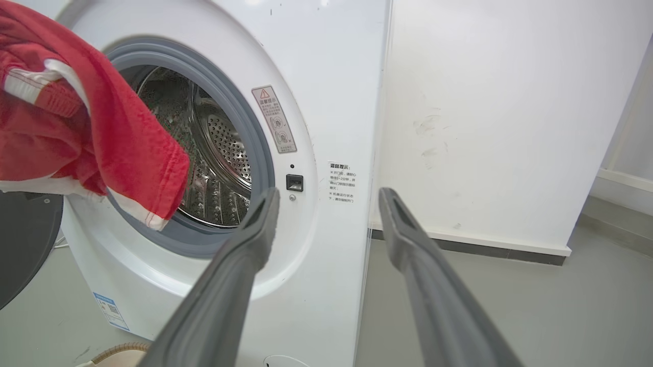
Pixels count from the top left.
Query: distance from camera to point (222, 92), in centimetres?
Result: 30 cm
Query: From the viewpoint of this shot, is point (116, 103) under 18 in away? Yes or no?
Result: yes
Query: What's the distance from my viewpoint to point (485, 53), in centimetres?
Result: 69 cm
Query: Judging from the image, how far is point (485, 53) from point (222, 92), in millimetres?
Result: 746 mm
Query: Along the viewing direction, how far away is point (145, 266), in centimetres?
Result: 48 cm
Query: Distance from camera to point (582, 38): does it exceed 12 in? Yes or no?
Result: yes
